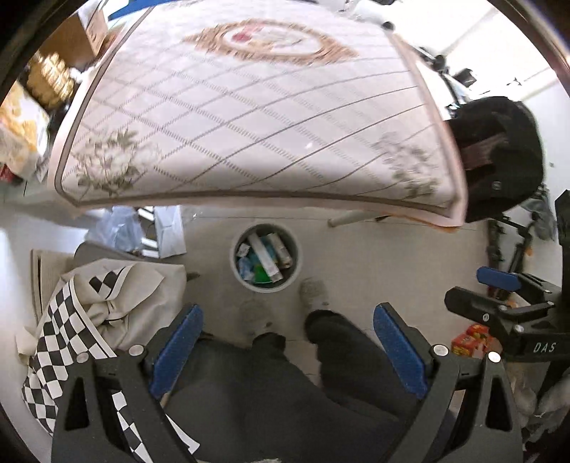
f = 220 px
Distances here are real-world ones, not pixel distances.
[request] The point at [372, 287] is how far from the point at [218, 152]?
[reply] I'd say 42.1 inches.
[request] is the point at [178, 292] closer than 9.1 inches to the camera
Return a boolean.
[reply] false
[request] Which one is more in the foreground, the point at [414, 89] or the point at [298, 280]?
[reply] The point at [414, 89] is nearer.
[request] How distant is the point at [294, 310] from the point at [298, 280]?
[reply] About 5.8 inches apart.
